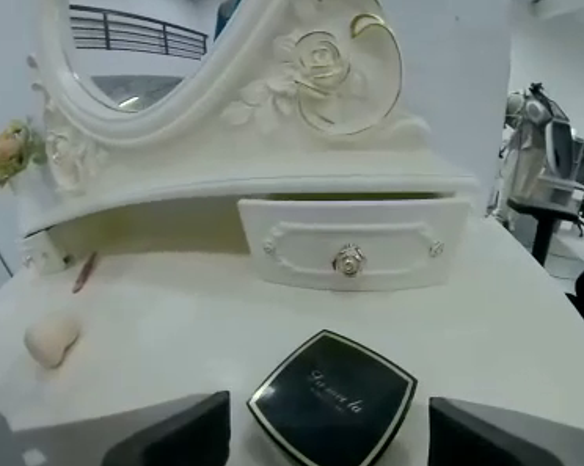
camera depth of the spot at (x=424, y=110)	23.2 cm
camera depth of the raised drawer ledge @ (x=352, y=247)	16.0 cm
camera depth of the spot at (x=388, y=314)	15.2 cm
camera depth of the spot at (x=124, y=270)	28.7 cm
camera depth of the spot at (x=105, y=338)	17.6 cm
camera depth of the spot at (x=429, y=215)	14.6 cm
